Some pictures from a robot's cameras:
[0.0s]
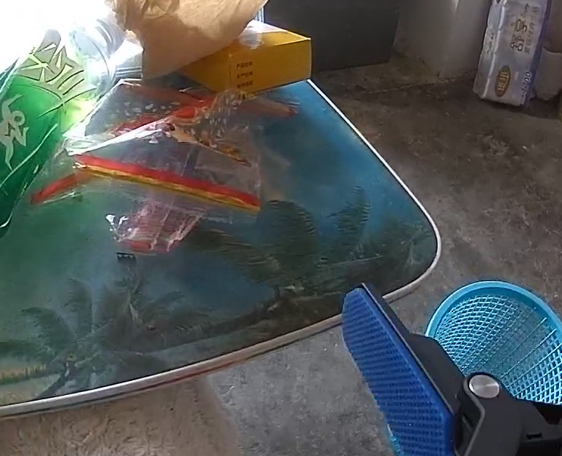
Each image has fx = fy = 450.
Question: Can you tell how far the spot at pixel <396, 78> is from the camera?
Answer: Around 1.340 m.

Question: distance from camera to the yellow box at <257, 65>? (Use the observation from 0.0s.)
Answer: The depth is 0.251 m.

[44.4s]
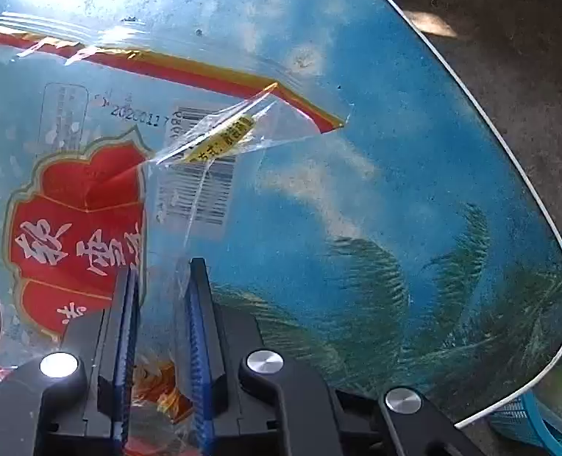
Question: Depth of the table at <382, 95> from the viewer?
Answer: About 0.212 m from the camera.

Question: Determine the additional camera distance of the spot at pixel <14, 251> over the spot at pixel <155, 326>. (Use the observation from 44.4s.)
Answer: About 0.067 m further away.

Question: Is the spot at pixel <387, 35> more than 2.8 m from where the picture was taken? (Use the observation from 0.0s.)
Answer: No.

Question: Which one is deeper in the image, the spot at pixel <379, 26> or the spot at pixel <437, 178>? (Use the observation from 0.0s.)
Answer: the spot at pixel <379, 26>

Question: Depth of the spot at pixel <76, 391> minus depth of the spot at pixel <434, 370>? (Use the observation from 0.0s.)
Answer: 0.072 m behind.

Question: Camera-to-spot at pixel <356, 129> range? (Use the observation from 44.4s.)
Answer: 0.205 m, roughly.

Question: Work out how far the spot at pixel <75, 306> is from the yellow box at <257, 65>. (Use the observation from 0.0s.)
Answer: My estimate is 0.165 m.

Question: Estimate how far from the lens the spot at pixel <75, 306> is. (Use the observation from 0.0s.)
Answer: Its depth is about 0.180 m.

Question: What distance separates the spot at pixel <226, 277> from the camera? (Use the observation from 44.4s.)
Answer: Depth: 0.180 m.

